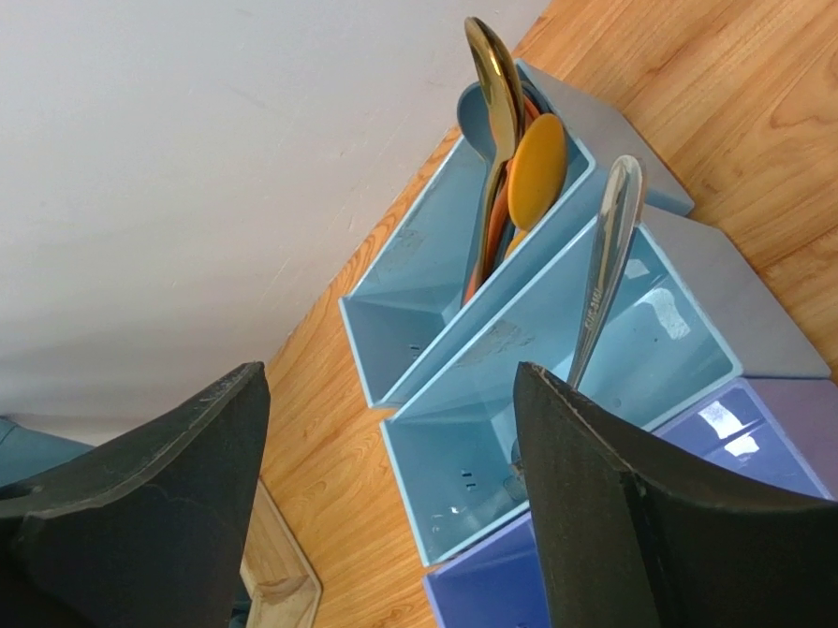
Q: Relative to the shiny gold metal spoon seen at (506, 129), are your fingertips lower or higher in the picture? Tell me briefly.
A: The fingertips are lower in the picture.
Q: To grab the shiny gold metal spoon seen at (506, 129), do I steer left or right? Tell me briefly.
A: The shiny gold metal spoon seen at (506, 129)? right.
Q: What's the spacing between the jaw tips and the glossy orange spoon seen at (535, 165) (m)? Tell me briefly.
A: Around 0.113 meters to the glossy orange spoon seen at (535, 165).
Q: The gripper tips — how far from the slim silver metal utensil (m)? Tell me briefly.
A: Approximately 0.102 meters.
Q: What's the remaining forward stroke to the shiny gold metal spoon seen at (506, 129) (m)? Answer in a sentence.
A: That'd be 0.116 meters.
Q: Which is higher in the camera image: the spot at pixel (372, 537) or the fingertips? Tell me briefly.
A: In the camera image, the fingertips appear higher than the spot at pixel (372, 537).
